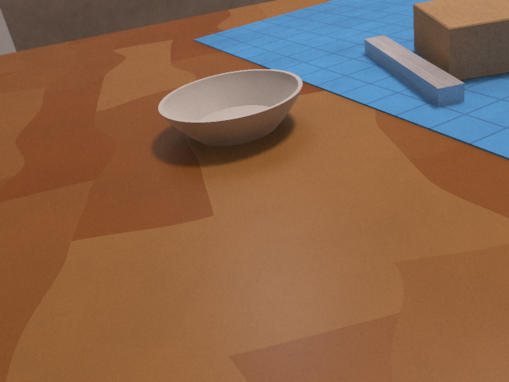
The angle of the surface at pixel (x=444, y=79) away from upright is 90 deg.
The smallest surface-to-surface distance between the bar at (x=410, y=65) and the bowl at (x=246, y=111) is 6.9 cm.
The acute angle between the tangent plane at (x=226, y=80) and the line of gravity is 30 deg.
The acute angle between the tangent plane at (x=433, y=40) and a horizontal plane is 90 deg.
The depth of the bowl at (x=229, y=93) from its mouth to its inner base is 1.8 cm.
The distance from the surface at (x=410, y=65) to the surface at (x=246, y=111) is 10.5 cm.
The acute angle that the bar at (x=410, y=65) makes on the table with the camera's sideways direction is 82 deg.
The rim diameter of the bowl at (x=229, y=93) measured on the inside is 7.9 cm.
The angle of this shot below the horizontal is 28 deg.
